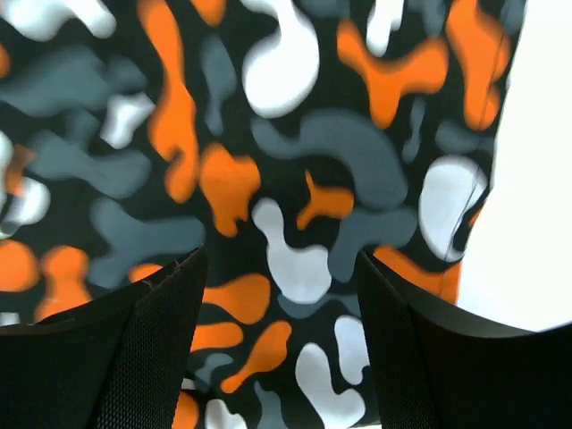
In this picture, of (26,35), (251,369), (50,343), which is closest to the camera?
(50,343)

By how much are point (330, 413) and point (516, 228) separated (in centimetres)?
14.0

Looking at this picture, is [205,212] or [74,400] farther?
[205,212]

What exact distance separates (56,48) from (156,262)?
0.326ft

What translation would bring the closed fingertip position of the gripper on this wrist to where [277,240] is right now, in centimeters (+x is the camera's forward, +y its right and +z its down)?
(1.9, -0.2, -0.5)

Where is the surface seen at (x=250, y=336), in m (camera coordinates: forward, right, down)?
(0.178, -0.022, 0.063)

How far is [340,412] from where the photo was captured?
19.1 cm

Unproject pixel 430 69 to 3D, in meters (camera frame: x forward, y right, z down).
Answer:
(0.156, 0.061, -0.064)

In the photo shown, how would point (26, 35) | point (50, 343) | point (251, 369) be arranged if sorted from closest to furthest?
1. point (50, 343)
2. point (26, 35)
3. point (251, 369)

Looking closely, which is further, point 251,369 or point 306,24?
point 251,369

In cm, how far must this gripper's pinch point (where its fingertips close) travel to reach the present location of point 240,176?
4.1

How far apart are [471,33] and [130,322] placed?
173 millimetres

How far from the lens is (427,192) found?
0.554 ft

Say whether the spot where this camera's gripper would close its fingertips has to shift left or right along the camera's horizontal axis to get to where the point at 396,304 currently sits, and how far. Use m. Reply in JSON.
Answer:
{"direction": "right", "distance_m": 0.032}

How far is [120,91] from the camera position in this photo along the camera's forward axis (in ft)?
0.486

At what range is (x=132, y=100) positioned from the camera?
0.490ft

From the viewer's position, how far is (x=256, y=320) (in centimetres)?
17.6

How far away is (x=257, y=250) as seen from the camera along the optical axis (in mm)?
168

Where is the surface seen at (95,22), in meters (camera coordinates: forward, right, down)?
(0.142, -0.081, -0.077)

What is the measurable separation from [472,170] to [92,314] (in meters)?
0.165

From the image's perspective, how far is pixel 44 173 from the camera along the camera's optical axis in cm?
15.3

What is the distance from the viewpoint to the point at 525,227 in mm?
179

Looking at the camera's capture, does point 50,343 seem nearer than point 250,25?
Yes

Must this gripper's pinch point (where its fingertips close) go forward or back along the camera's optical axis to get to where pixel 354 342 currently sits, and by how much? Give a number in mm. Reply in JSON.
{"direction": "forward", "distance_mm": 34}

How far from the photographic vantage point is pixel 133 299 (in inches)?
3.54

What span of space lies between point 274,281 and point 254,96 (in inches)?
3.41

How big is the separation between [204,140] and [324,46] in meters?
0.066
